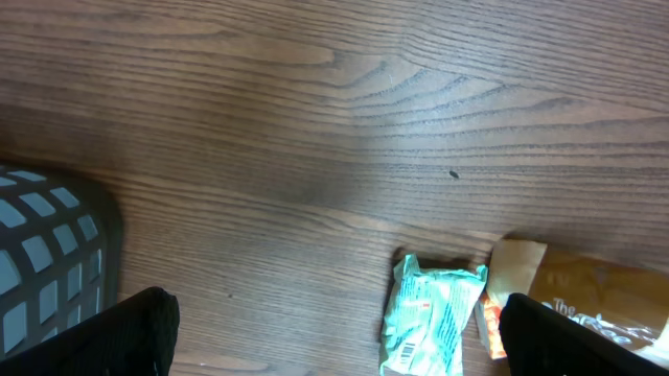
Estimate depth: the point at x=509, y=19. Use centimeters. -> 24.8 centimeters
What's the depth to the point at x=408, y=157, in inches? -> 10.7 inches
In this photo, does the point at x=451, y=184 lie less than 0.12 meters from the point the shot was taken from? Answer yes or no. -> No
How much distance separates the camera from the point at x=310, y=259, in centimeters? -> 29.3 centimeters
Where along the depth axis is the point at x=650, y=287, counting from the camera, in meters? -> 0.203 meters
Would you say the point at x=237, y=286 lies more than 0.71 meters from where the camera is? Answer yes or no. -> No
